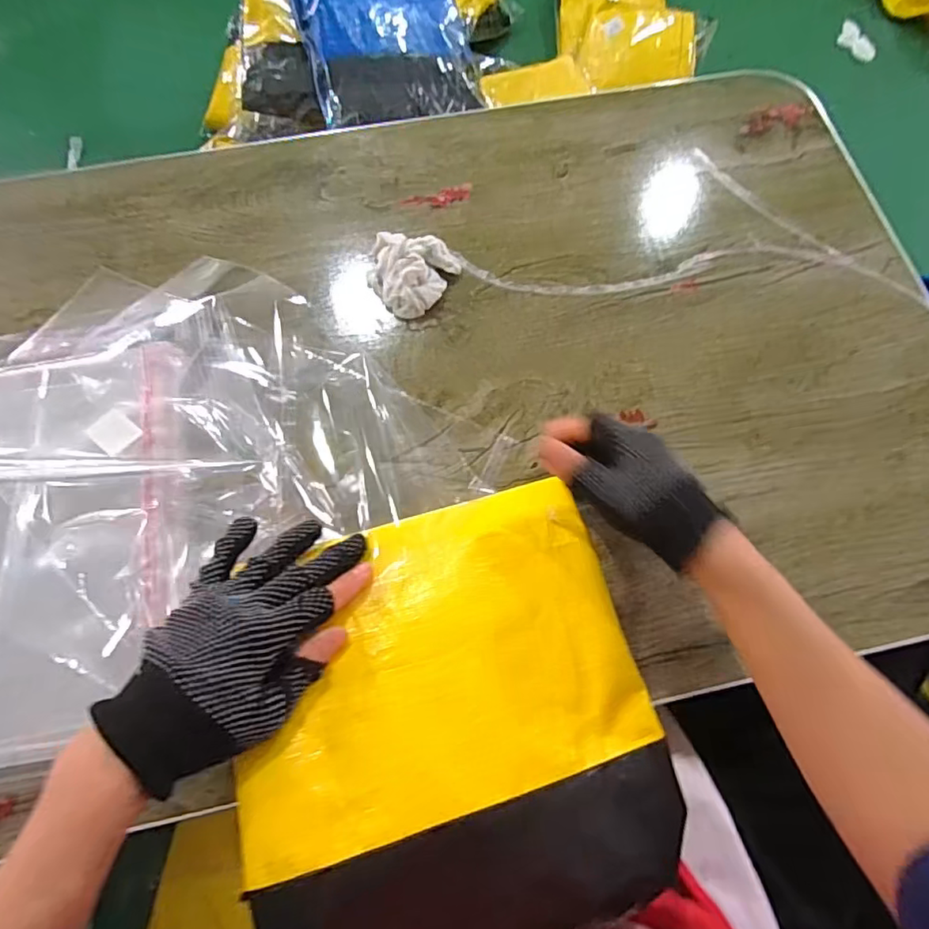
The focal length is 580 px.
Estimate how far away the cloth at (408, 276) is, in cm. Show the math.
Opposite edges: (367, 272), (461, 272)
Actual size ≈ 8.5 cm
Size in pixels = 461 − 367 = 94 px
Depth = focal length × actual size ÷ size in pixels = 580 × 8.5 ÷ 94 = 52.4 cm
